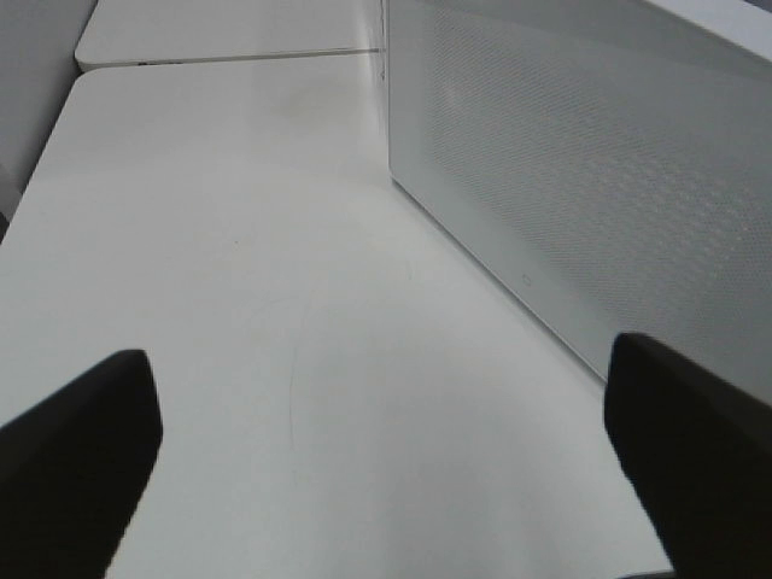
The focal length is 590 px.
| jaws-to-microwave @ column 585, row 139 translation (cm) | right by 11.2, up by 2.1, forward by 22.1 |
